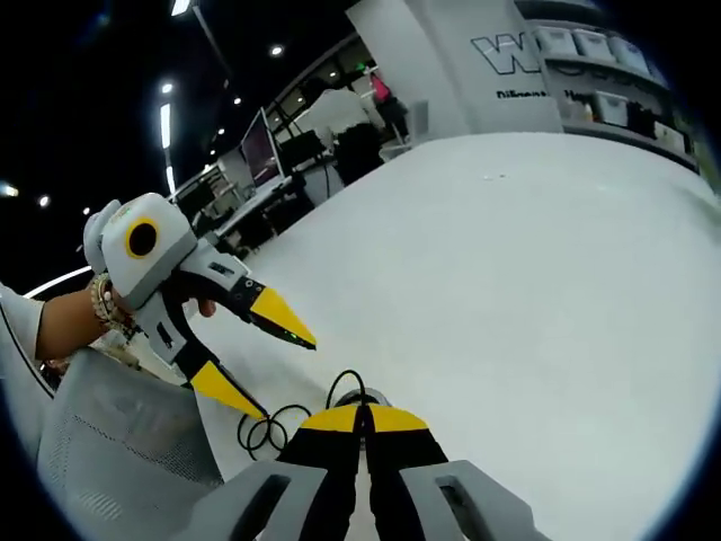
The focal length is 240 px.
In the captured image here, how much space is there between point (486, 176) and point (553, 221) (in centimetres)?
21.6

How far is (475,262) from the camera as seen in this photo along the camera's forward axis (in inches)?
8.93

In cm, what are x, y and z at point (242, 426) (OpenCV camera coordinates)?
(-11.7, 13.5, 17.9)

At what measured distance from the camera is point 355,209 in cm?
49.5

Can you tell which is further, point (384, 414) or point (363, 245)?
point (363, 245)

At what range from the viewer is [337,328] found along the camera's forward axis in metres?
0.24

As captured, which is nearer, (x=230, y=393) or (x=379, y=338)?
(x=230, y=393)

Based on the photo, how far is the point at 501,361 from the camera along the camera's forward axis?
141mm

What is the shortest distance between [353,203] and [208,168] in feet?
17.49

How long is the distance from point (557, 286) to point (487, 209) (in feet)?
0.58

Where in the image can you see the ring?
[373, 396]

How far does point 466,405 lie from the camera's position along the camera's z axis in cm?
13.0

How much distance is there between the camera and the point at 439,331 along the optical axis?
0.603 feet

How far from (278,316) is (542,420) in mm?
176

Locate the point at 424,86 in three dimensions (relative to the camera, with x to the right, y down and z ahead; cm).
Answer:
(53.4, -176.9, 151.1)

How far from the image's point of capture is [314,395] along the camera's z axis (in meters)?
0.18

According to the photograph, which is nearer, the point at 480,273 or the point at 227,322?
the point at 480,273

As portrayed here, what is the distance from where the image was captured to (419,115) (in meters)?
1.62
